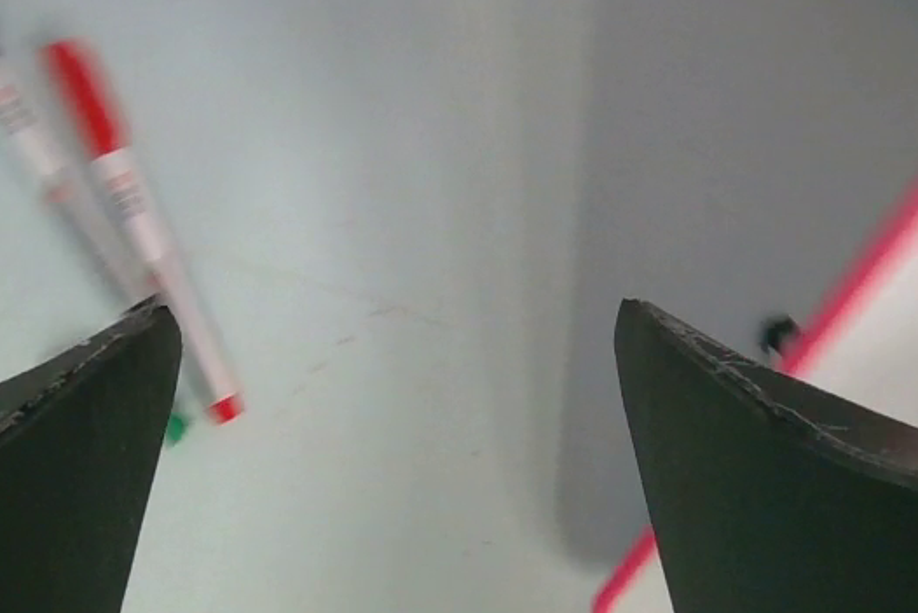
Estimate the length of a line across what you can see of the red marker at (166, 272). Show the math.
Actual span: about 14.1 cm
Edge pixels: (60, 41), (233, 417)
Span in the image = sqrt((233 - 60)^2 + (417 - 41)^2) = 414 px
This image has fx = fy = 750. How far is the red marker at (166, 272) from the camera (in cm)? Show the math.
Distance = focal length * actual span / span in the image = 750 * 14.1 / 414 = 25.5 cm
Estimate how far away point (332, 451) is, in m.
0.276
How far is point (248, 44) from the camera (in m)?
0.299
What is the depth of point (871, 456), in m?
0.074
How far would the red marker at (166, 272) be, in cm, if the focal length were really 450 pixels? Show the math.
Distance = focal length * actual span / span in the image = 450 * 14.1 / 414 = 15.3 cm
